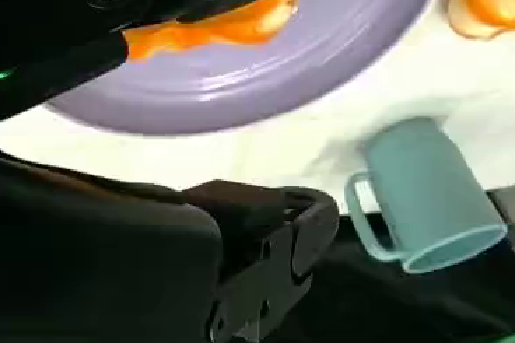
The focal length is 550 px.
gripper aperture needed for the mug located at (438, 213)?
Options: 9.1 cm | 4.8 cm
9.1 cm
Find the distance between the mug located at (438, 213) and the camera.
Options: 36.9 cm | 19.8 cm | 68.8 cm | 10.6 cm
36.9 cm
